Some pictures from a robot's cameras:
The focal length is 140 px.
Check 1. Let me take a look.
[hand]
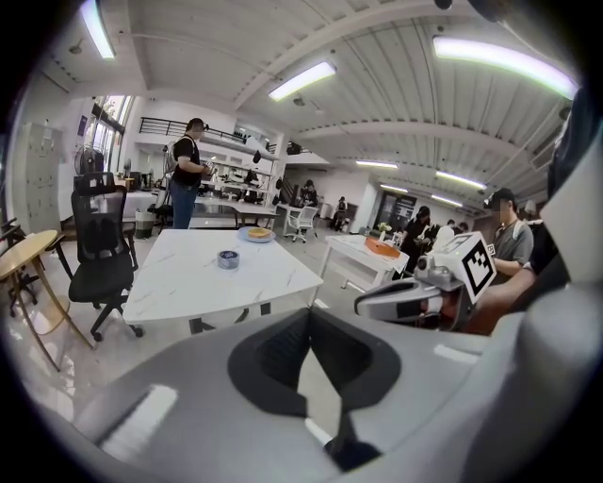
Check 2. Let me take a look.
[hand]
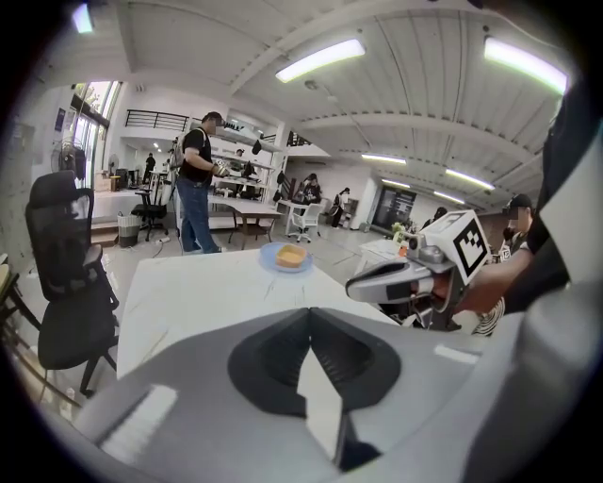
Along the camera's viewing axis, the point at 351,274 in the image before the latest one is 3.7 ft out.
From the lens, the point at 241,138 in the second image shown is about 7.3 ft away.
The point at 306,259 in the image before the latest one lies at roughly 8.5 ft from the camera.
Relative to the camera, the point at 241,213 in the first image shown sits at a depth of 6.6 ft.
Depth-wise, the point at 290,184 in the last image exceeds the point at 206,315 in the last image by 19.5 ft.
